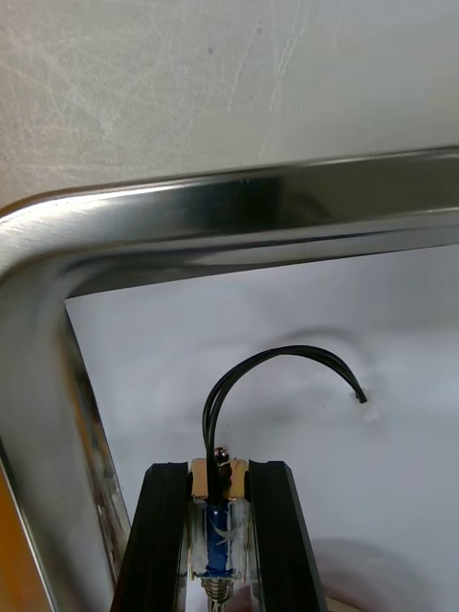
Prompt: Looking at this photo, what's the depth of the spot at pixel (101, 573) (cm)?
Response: 12.3 cm from the camera.

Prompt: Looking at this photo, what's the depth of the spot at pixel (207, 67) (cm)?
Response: 9.1 cm from the camera.

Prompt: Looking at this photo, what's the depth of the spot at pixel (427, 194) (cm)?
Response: 6.9 cm from the camera.

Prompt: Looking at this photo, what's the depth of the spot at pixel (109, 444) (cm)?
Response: 11.9 cm from the camera.

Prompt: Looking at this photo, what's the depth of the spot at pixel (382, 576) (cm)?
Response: 13.5 cm from the camera.

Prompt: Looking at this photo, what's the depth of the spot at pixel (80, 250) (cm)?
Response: 7.3 cm from the camera.

